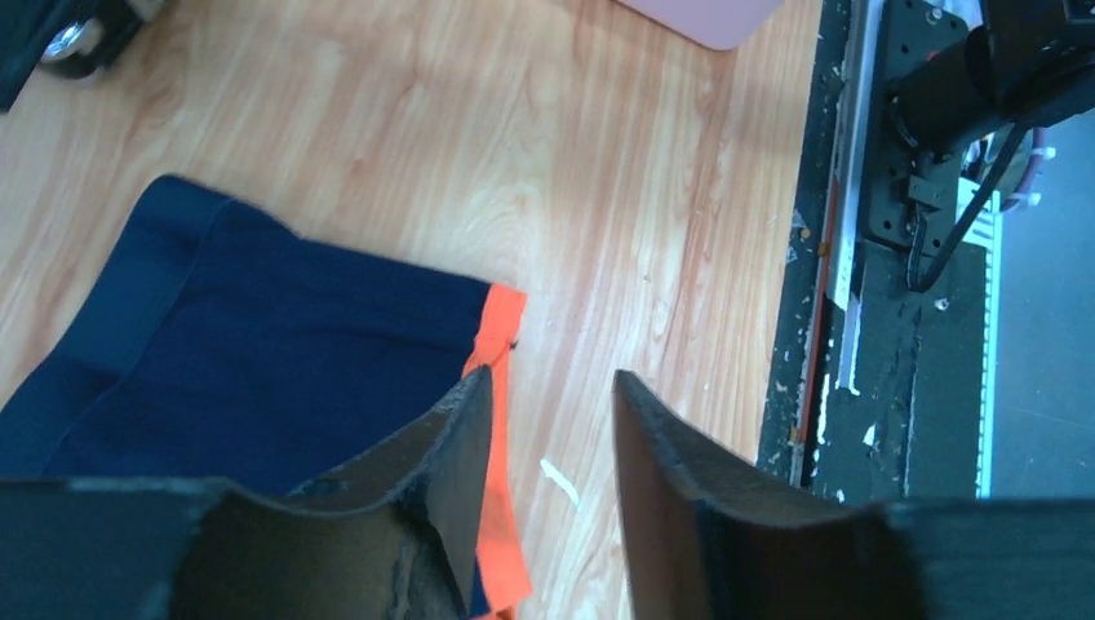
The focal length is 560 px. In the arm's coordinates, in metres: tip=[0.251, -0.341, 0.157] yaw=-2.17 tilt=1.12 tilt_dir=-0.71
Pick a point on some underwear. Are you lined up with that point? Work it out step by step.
Underwear: pixel (260, 348)
Going straight down, the gripper lands at: (489, 407)
Gap right in the image: about -0.108 m
Gap up in the image: about 0.024 m
Image right, in the arm's axes = (cos(yaw), sin(yaw)) = (cos(-2.17), sin(-2.17)) = (-0.564, -0.826)
Image up, in the arm's axes = (-sin(yaw), cos(yaw)) = (0.826, -0.564)
Move = gap right * image right + gap up * image up = -0.108 * (-0.564, -0.826) + 0.024 * (0.826, -0.564) = (0.081, 0.076) m
New position = tip + move = (0.251, -0.341) + (0.081, 0.076) = (0.332, -0.265) m
Distance to move = sqrt(0.081^2 + 0.076^2) = 0.111 m
Lined up (within 0.02 m)? 0.111 >= 0.02, so no
